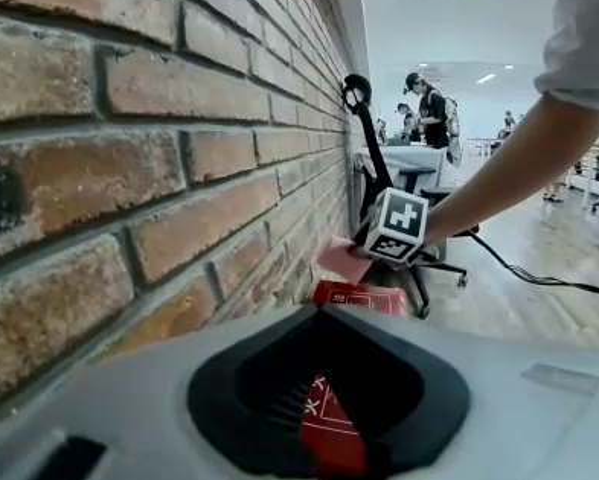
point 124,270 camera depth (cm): 13.2
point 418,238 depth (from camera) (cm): 28.4
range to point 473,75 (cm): 280.2
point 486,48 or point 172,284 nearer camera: point 172,284
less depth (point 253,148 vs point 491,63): point 253,148
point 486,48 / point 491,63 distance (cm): 36.1
